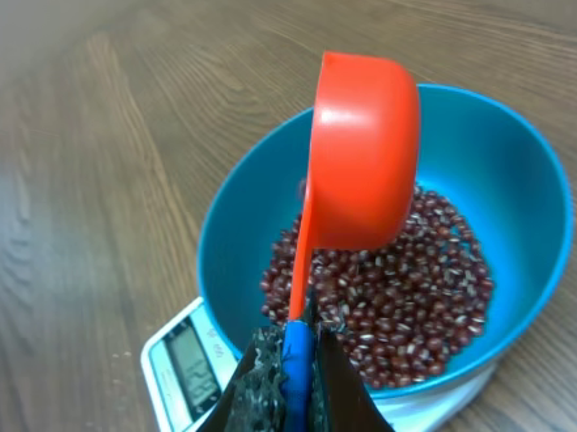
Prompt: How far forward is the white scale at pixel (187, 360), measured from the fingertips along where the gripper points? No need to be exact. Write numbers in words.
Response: One hundred thirty millimetres

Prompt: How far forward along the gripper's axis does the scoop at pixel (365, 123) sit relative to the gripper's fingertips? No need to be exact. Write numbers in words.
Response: Forty-six millimetres

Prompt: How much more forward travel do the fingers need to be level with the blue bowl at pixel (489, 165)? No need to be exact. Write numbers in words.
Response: One hundred thirty-eight millimetres

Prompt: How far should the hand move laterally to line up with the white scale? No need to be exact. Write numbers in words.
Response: Left seventy-eight millimetres

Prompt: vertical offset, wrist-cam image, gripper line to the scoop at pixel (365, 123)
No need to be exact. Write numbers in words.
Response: Up thirty-nine millimetres

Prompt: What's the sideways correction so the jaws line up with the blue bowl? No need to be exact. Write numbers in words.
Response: Right ninety-five millimetres

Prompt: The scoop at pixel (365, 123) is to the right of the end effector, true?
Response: Yep

